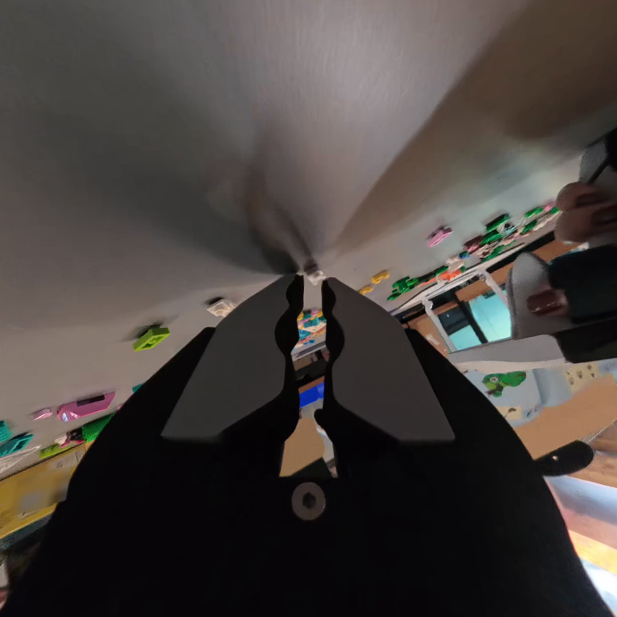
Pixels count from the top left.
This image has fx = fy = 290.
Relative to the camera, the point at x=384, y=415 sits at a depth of 2.7 inches.
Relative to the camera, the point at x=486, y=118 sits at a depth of 3.5 inches.
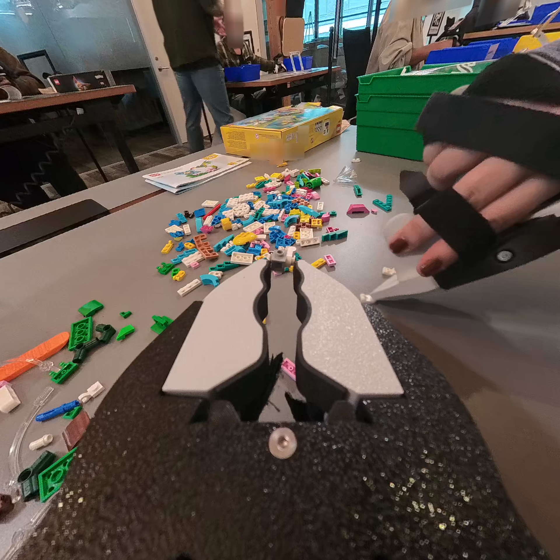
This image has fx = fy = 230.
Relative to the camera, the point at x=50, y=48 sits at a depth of 95.7 inches.
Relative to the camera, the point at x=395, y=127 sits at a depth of 17.6 inches.
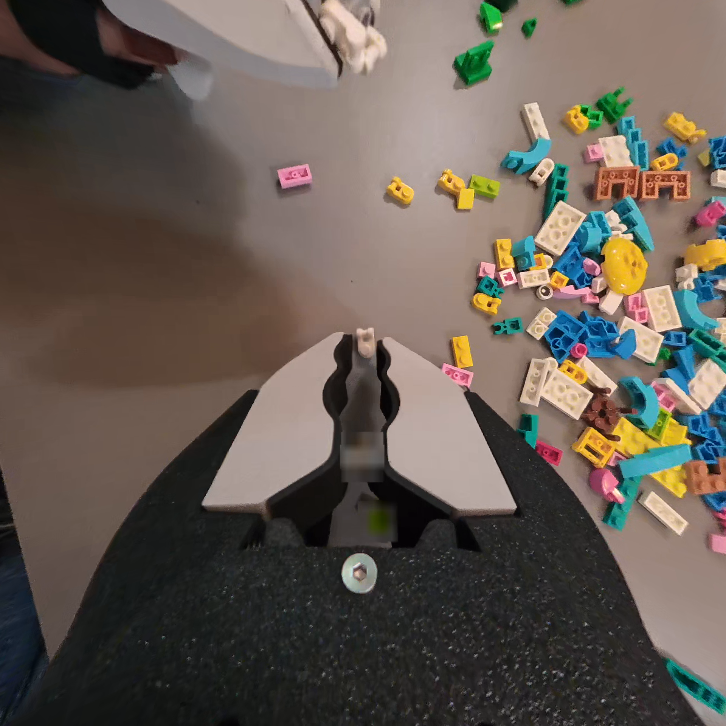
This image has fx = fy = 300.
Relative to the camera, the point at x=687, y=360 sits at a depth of 6.5 inches.
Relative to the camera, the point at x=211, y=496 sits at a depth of 2.5 inches.
